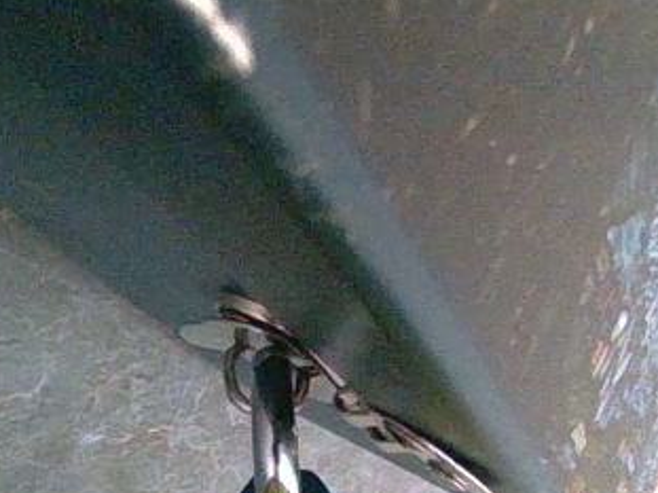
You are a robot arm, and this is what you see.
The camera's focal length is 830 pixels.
I want the depth gap: how far behind point (510, 432) is point (17, 265)?
~3.0 cm

In this image, is point (517, 227) over 5 cm away from the camera? Answer yes or no.
yes

Give me the range from the camera to point (479, 216).
~6.8 cm

what depth is point (104, 356) at
~13.9 cm

Say which is more distant from the camera: point (24, 286) or point (544, 472).
point (24, 286)

